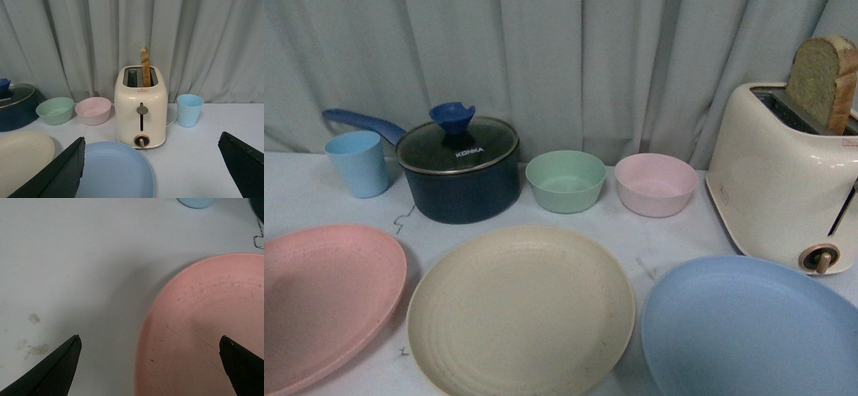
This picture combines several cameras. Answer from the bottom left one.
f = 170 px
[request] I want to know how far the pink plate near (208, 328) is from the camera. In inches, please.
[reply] Depth: 6 in.
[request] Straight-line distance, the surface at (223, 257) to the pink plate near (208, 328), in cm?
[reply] About 7 cm.
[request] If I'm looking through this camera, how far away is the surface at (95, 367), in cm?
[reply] Roughly 15 cm.
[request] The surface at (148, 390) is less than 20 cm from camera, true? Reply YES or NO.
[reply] YES
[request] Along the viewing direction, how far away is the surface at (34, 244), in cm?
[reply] I'd estimate 20 cm.
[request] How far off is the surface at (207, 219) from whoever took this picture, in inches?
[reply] Roughly 9 in.
